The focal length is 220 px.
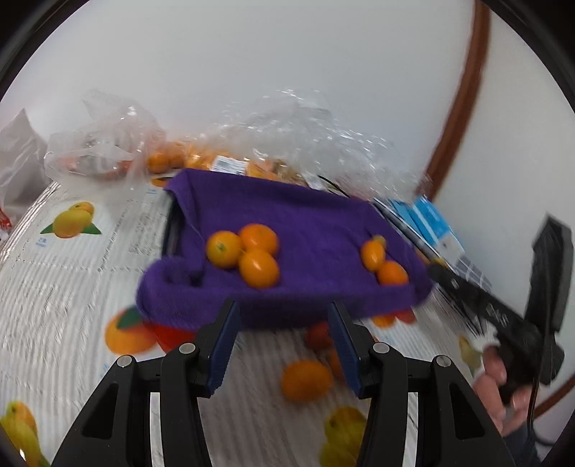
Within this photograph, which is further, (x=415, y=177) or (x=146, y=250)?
(x=415, y=177)

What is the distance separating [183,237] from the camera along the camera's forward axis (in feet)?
0.657

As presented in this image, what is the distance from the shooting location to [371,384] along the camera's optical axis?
0.202 ft

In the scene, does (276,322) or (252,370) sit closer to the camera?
(252,370)

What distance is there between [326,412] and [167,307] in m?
0.134

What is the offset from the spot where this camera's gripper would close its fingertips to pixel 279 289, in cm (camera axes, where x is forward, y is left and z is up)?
(2.6, 0.3, 0.5)

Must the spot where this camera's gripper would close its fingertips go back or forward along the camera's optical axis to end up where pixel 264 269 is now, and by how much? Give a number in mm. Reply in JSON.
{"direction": "forward", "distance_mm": 50}

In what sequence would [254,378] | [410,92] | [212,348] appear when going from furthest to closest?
[410,92] → [254,378] → [212,348]

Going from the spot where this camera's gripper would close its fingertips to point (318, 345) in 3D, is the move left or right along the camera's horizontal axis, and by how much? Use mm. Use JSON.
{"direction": "right", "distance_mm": 27}

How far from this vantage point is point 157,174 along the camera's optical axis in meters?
0.307

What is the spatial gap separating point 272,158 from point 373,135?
0.990ft

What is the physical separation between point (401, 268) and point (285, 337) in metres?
0.176

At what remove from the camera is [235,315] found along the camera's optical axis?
0.103 m

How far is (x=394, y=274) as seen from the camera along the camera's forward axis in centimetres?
24.2

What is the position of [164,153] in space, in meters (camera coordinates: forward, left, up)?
(0.306, 0.201, 0.159)

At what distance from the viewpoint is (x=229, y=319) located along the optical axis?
0.095 m

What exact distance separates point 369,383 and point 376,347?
0.016 metres

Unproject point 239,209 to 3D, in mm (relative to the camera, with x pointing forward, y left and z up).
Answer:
(288, 59, 53)

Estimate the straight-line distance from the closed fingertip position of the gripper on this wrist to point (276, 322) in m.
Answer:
0.039

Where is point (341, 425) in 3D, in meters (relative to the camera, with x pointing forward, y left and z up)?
(0.118, -0.042, -0.128)

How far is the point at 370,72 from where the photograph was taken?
37.3 cm

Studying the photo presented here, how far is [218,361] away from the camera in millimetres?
73

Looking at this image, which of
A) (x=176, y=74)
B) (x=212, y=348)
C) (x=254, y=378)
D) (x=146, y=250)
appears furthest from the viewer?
(x=176, y=74)

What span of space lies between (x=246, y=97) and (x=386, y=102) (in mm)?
358

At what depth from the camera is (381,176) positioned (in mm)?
545

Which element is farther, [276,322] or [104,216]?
[104,216]

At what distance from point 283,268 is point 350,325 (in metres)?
0.139
